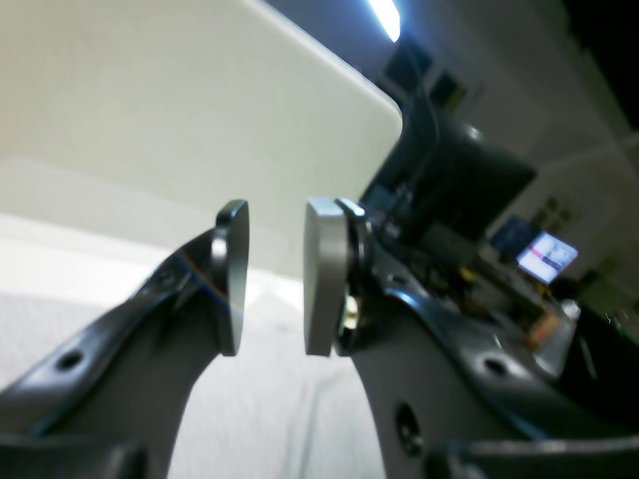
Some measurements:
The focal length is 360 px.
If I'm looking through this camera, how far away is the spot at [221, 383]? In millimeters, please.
458 millimeters
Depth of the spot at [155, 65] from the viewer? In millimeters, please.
499 millimeters
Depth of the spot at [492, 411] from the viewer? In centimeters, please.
6 centimeters
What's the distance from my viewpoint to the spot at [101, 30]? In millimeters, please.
448 millimeters
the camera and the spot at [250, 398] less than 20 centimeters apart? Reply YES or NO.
NO
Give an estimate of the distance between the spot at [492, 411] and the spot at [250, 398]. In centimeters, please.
46 centimeters
